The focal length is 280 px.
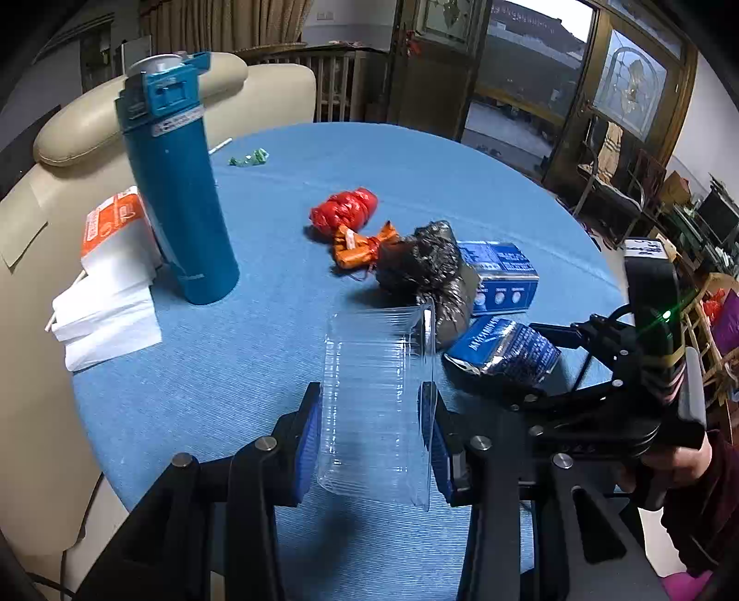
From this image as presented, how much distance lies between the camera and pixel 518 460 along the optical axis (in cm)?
6.5

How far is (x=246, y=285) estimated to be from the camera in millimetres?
272

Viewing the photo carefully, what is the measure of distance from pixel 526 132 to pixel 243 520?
3230mm

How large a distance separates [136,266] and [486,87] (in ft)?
9.579

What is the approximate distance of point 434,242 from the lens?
9.60 inches

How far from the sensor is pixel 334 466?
112 millimetres

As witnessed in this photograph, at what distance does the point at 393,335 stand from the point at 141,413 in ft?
0.749

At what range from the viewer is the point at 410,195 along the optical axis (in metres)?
0.412

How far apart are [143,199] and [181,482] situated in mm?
229

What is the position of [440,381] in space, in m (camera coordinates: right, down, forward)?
(0.061, 0.054, 0.231)

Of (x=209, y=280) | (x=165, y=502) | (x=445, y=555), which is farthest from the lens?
(x=209, y=280)

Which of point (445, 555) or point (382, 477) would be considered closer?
point (382, 477)

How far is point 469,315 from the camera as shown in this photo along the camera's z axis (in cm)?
23.4

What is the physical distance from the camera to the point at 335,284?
285mm

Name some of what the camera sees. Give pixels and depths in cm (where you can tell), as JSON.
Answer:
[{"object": "clear plastic container", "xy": [377, 402]}, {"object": "round blue table", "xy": [259, 361], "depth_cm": 22.5}]

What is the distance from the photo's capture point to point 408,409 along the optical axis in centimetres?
11.2

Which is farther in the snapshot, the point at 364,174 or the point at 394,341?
the point at 364,174

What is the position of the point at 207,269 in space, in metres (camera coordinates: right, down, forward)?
(-0.150, -0.044, 0.232)
